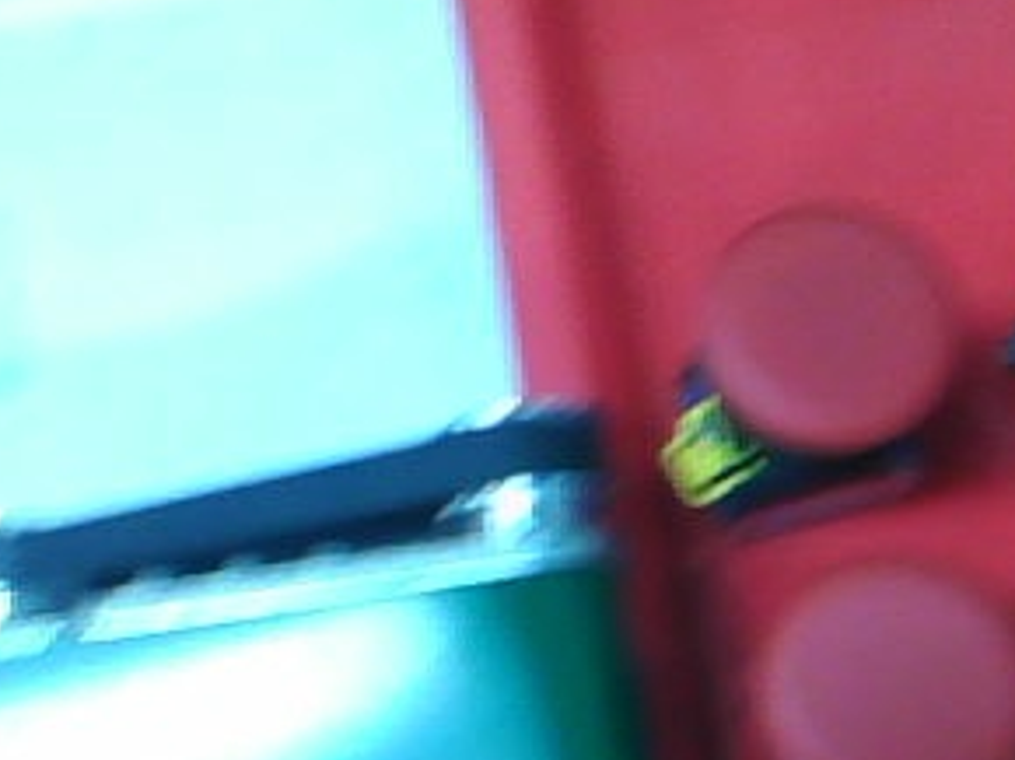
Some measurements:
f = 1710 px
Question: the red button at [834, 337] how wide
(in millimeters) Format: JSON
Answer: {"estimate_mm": 36}

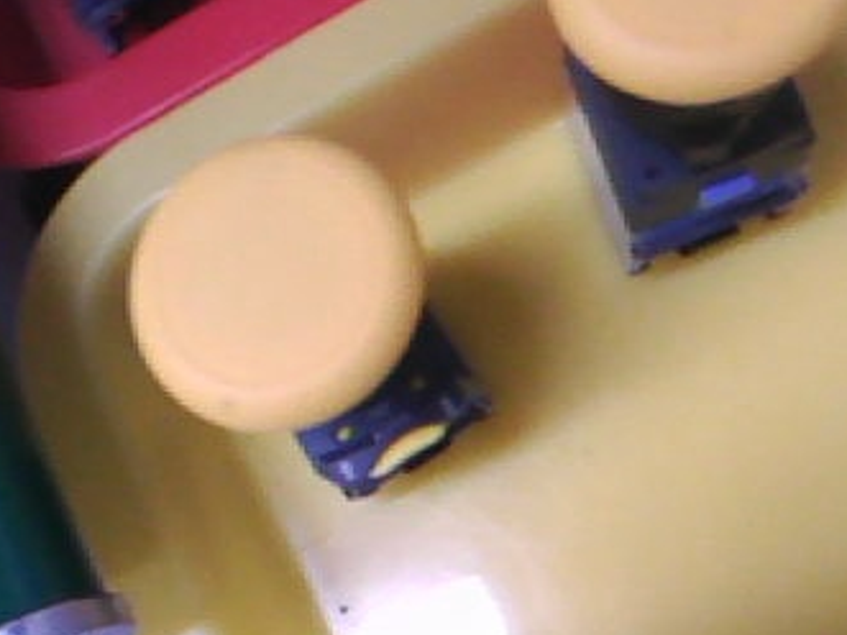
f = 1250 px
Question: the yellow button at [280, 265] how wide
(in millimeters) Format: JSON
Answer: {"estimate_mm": 37}

